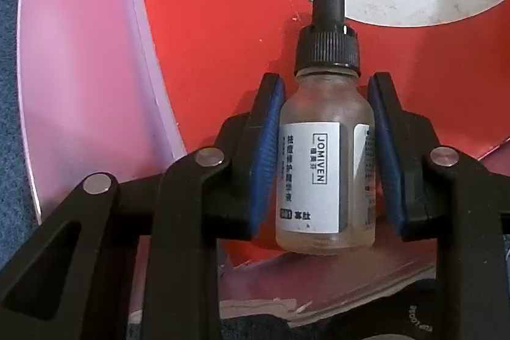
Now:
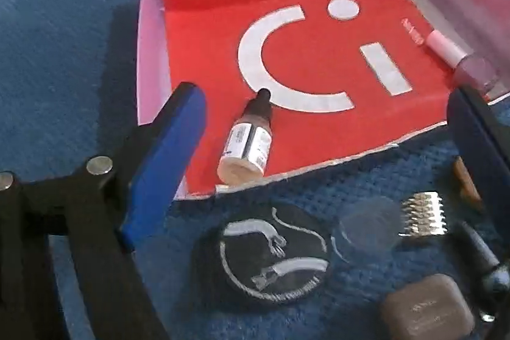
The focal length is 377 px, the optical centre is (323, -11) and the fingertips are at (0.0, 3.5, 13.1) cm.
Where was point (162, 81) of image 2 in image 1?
[134, 10]
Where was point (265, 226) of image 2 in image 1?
out of view
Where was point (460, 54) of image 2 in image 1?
out of view
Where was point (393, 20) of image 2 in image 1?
out of view
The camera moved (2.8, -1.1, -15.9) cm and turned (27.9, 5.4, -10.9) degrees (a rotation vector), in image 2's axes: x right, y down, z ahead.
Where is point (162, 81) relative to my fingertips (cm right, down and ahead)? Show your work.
In image 1: (134, 10)
Lens distortion: noticeable, but triangulation still works here
Corrected for the turn = (134, 10) rotated by (-27.9, -5.4, 10.9) degrees = (35, 171)
Parallax in x = 35 - 162 = -127 px
Pixels from centre = 35 - 323 = -288 px
Depth = (focal length * move right - pixels from centre * move ahead) / parallax = (377 * 2.8 - (-288) * (-15.9)) / (-127) = (1055.6 - 4579.2) / (-127) = -3523.6 / (-127) = 27.7 cm
Right of the camera ≈ -12.9 cm
Down from the camera ≈ 7.3 cm
From the fingertips = (right, down, depth) - fingertips = (-12.9, 7.3, 27.7) - (0.0, 3.5, 13.1) = (-12.9, 3.8, 14.6) cm
Is that point where the fingertips would close? no
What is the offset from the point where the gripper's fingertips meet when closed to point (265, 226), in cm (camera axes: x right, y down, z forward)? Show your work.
In image 1: out of view, so can't triangulate
Depth ≈ 17.4 cm
Right of the camera ≈ -3.2 cm
Down from the camera ≈ 12.9 cm
From the fingertips = (right, down, depth) - fingertips = (-3.2, 12.9, 17.4) - (0.0, 3.5, 13.1) = (-3.2, 9.4, 4.3) cm
Is that point where the fingertips would close? no
